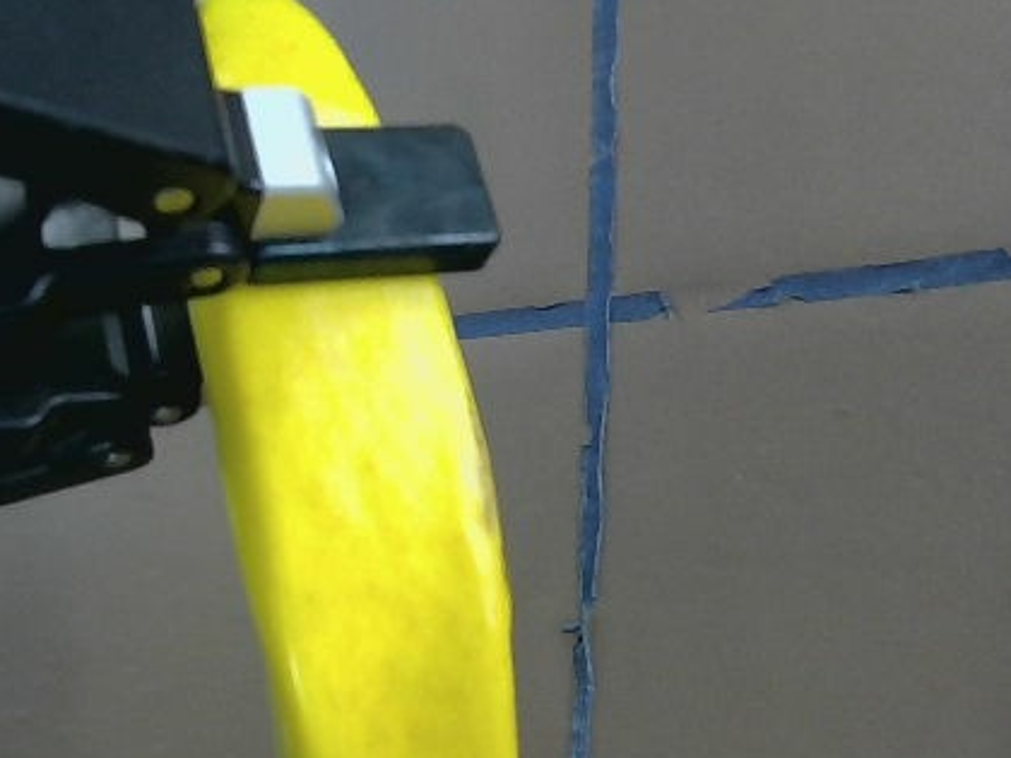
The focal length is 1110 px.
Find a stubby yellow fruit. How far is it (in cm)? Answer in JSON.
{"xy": [338, 386], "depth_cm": 16.3}
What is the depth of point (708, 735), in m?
0.34
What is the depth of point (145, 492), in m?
0.50
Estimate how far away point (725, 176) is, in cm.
38.1
